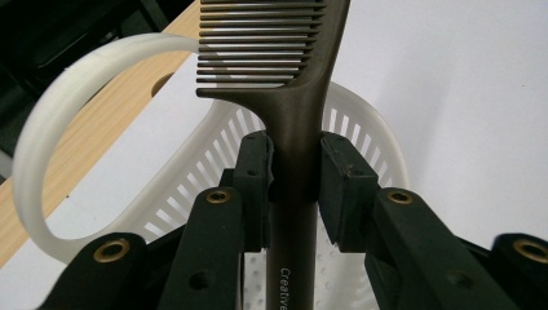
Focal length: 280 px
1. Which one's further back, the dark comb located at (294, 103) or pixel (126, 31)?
pixel (126, 31)
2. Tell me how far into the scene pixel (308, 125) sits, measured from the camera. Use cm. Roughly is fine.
10 centimeters
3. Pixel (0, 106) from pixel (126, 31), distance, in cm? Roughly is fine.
70 centimeters
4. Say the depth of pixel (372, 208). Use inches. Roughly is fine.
3 inches
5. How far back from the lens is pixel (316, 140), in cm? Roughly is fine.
10 centimeters
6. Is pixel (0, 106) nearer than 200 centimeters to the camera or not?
yep
